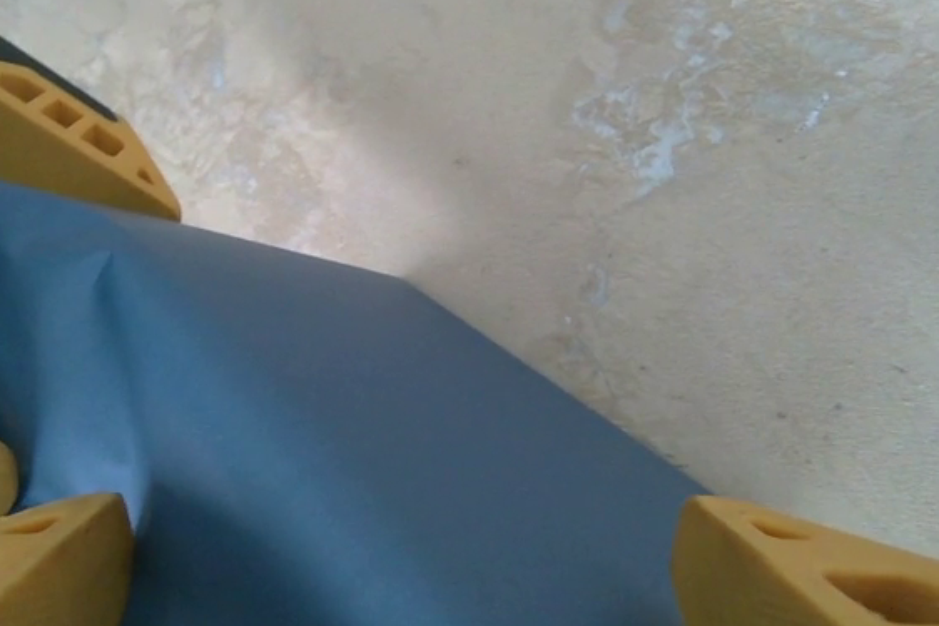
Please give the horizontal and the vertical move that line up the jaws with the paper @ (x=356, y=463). left by 0.7 centimeters / up by 1.0 centimeters
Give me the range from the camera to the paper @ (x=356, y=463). approx. 9.1 centimeters
